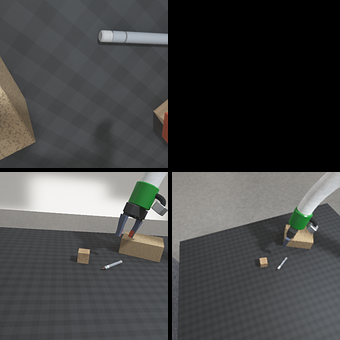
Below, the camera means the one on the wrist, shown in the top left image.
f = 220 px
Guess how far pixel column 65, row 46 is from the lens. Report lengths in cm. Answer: 16.2
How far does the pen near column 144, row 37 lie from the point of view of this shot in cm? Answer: 17.2
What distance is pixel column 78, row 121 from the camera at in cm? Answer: 19.5
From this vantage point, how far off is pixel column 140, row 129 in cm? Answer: 22.5
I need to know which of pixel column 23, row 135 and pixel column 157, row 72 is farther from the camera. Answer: pixel column 157, row 72
